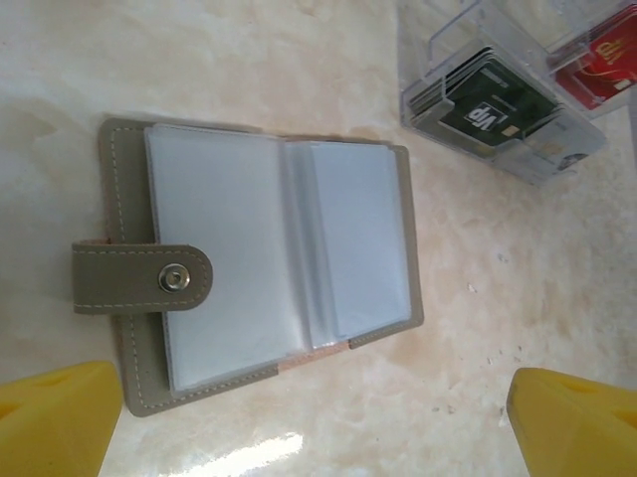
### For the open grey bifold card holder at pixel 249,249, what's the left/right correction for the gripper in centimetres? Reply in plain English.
From here, 2.7 centimeters left.

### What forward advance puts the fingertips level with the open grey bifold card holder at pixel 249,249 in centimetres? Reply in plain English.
Around 7.2 centimeters to go.

